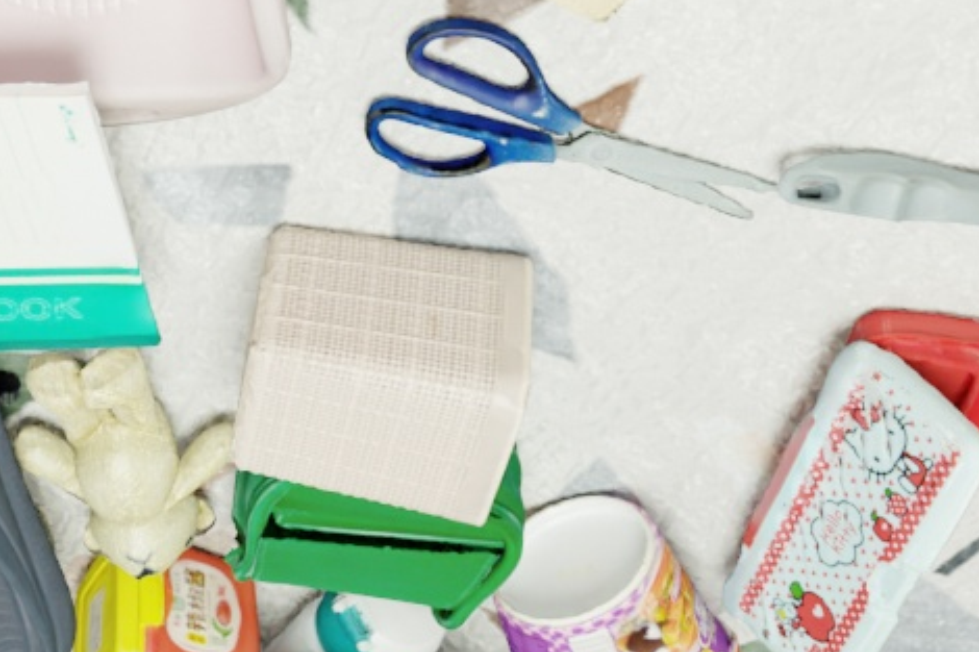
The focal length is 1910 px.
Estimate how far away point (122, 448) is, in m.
0.83
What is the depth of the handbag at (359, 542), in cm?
88.2
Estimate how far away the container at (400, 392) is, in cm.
79.7
